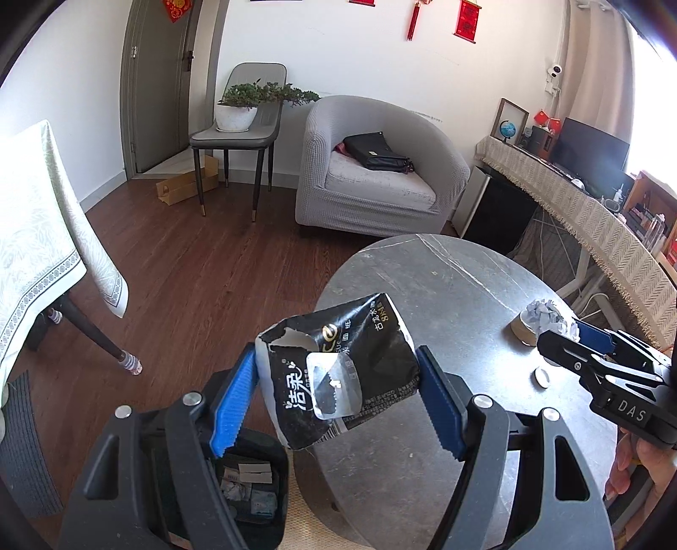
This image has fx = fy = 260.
Please estimate how far the small white cap at x=541, y=376 lies from the torn black wrapper bag at x=360, y=338.
[A] 26.8 cm
[B] 41.3 cm
[C] 97.9 cm
[D] 63.6 cm
Answer:
A
I need to know: is the grey armchair at x=374, y=188 over 50 cm from the camera?
[A] Yes
[B] No
Answer:
A
Now find how far the round grey marble table at x=444, y=288 is from the black bin at x=250, y=495.
[A] 31.0 cm
[B] 116.8 cm
[C] 60.2 cm
[D] 226.7 cm
Answer:
C
